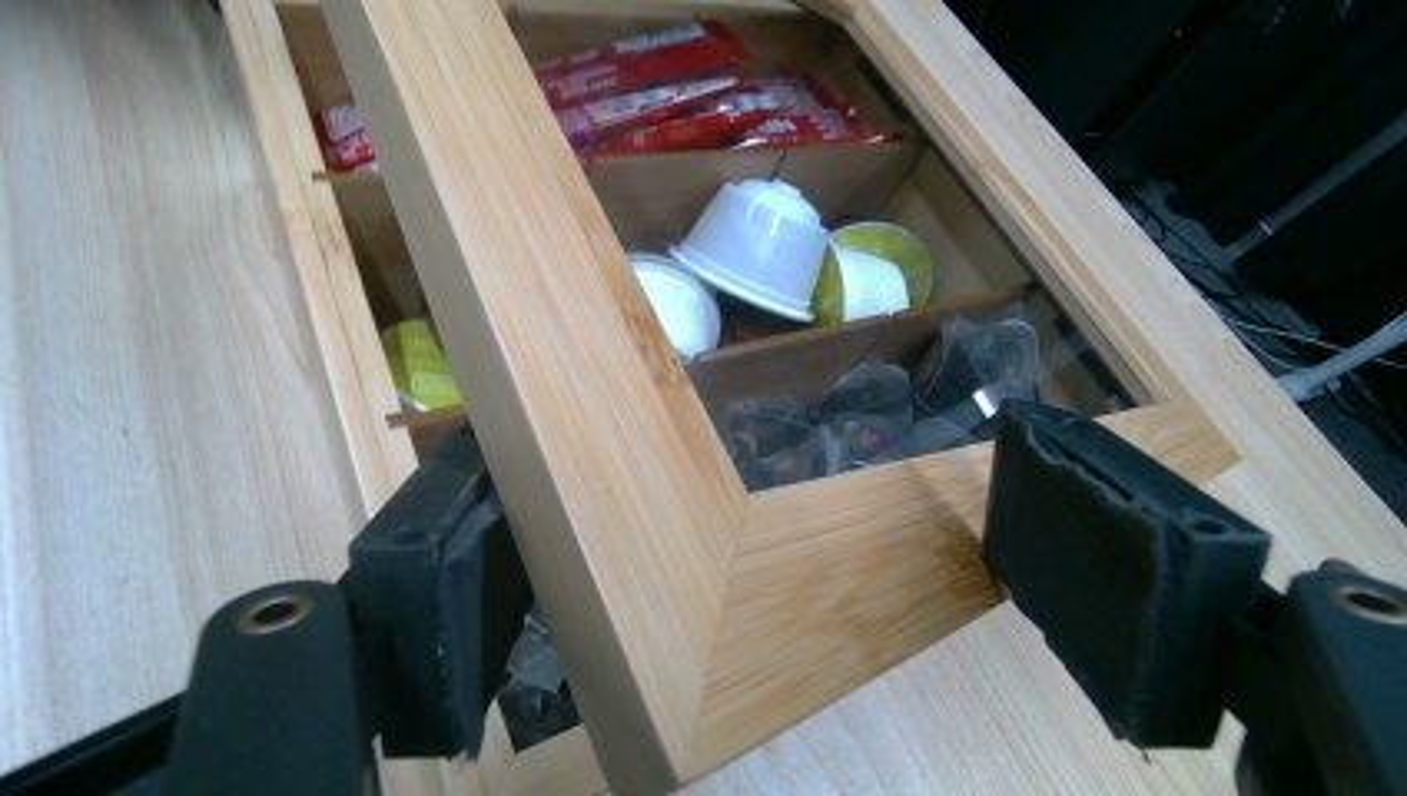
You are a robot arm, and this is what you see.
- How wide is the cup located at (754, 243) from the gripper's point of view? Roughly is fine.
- Approximately 4cm
